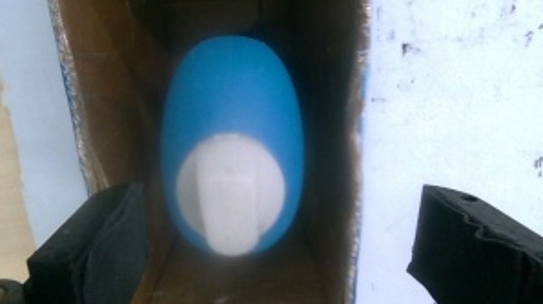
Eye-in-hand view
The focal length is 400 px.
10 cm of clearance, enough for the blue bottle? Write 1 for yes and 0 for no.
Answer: 1
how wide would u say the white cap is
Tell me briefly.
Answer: Edge to edge, the white cap spans 3.2 cm.
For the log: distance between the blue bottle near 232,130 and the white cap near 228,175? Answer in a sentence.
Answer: A string stretched from the blue bottle near 232,130 to the white cap near 228,175 would measure 2.1 cm.
